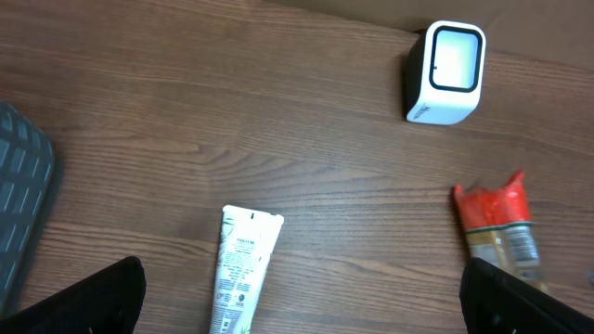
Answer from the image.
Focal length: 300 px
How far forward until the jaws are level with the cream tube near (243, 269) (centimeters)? 18.8 cm.
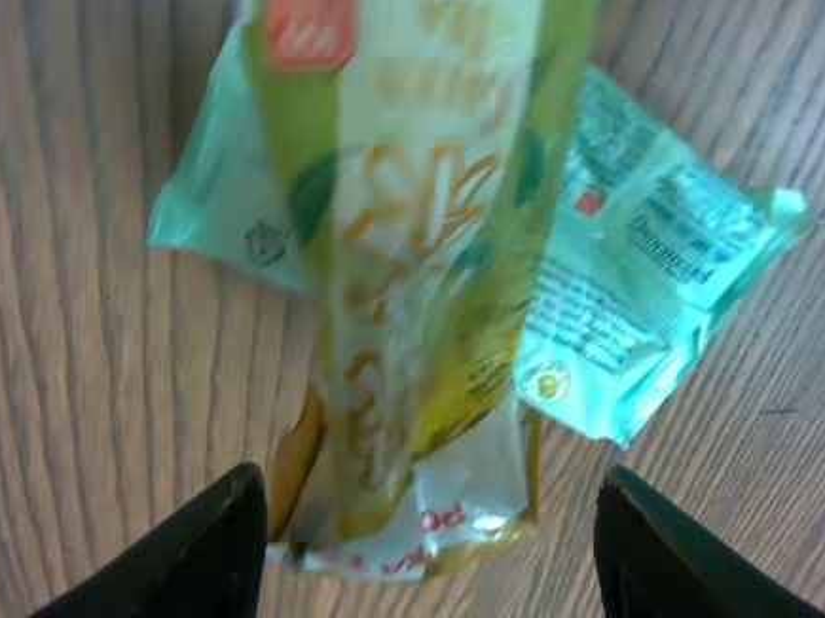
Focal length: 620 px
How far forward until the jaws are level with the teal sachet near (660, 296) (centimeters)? 3.9 cm.
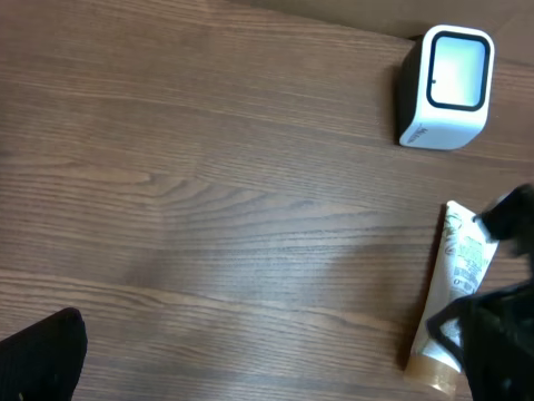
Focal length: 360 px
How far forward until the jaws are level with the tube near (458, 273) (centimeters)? 26.7 cm.
